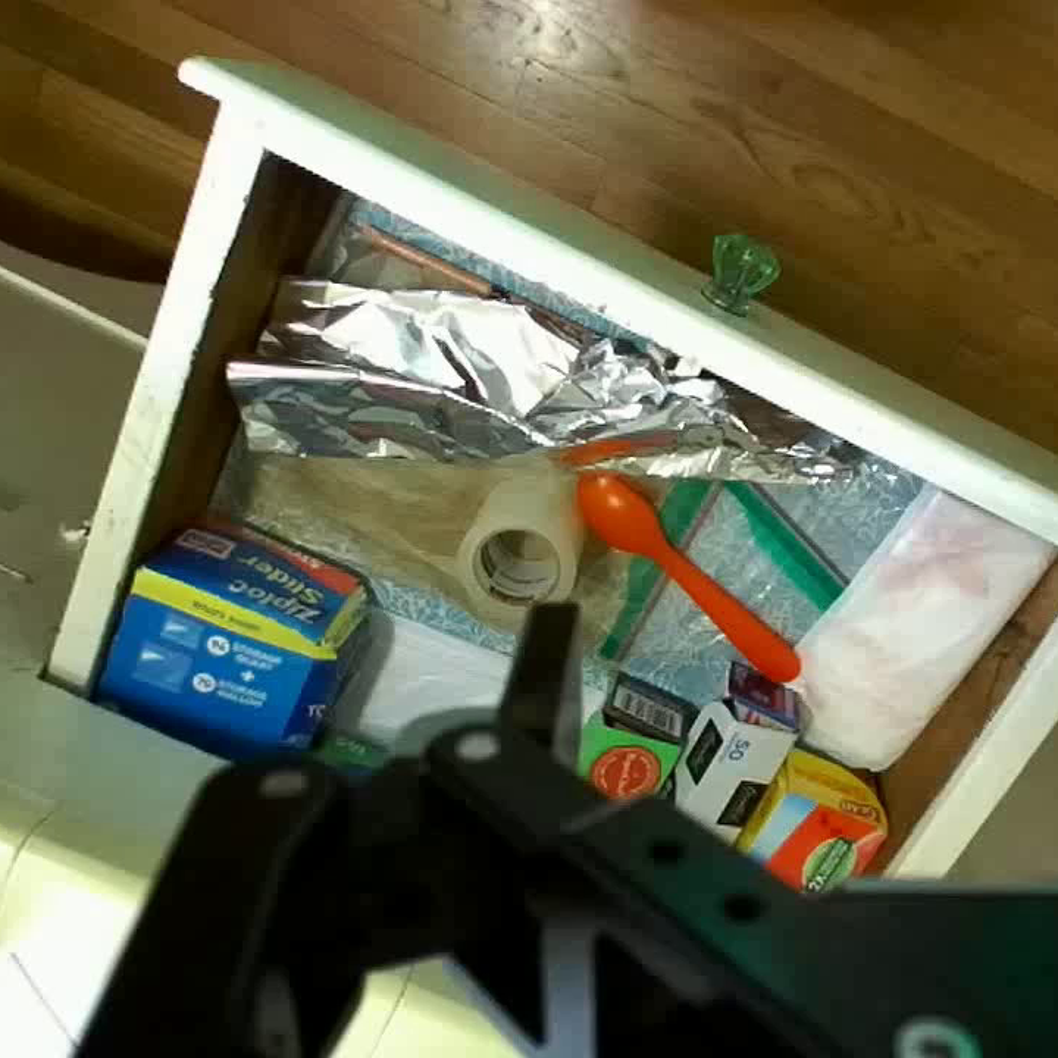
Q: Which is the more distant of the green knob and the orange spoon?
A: orange spoon
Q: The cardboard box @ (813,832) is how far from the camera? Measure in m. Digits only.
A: 0.556
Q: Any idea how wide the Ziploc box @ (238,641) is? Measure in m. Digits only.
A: 0.108
